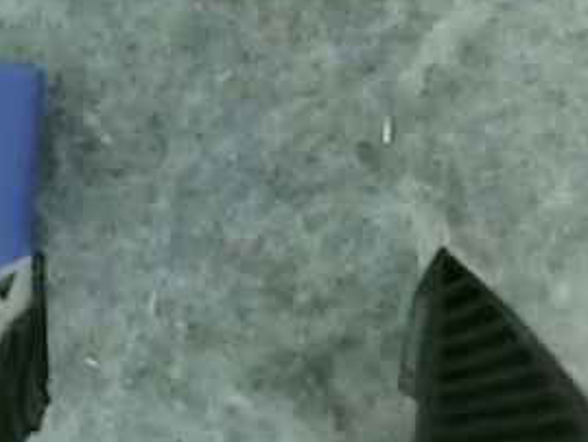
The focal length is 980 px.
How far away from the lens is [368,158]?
15.1 cm

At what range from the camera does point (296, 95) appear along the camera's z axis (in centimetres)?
14.7

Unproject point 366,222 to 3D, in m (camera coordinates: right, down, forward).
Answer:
(0.011, 0.000, 0.152)

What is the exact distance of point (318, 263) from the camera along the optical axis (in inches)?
5.98

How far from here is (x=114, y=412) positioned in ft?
0.490

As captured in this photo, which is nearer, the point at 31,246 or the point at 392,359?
the point at 31,246

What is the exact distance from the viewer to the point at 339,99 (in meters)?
0.149

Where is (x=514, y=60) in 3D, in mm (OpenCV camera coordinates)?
(33, -24, 153)

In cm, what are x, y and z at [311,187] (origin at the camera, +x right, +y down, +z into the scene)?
(0.3, -0.5, 15.0)

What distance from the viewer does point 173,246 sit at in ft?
0.483

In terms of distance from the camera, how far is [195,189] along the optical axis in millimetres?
146

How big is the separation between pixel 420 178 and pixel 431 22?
0.023 meters

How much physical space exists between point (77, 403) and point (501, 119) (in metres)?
0.077

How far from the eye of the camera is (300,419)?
155 mm

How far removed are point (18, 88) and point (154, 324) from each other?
42 mm

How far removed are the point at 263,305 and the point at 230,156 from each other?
2.3cm

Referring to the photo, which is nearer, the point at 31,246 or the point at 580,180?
the point at 31,246

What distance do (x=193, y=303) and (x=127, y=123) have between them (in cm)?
2.9

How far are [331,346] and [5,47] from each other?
0.066 m

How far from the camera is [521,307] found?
0.523 ft
